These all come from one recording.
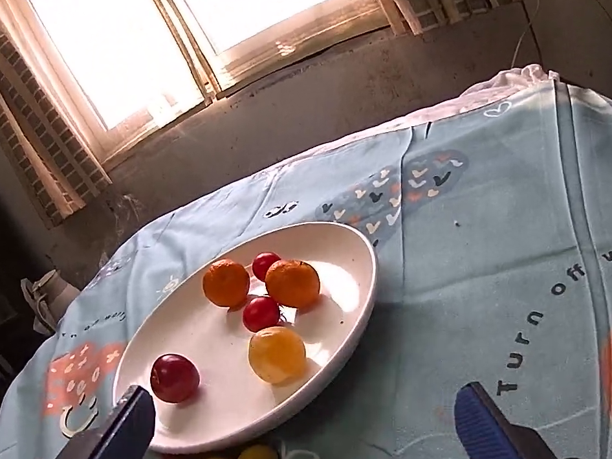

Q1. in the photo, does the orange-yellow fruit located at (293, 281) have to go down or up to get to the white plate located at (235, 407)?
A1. down

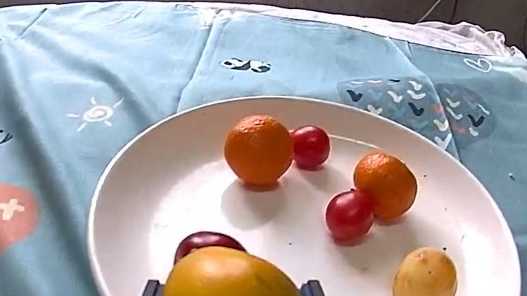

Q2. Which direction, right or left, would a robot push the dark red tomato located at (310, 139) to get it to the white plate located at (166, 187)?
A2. left

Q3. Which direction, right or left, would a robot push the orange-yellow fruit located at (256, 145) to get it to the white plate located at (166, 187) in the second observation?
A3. left

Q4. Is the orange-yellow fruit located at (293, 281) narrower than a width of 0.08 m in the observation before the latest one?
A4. yes

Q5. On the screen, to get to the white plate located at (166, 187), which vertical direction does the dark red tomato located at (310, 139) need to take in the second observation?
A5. down

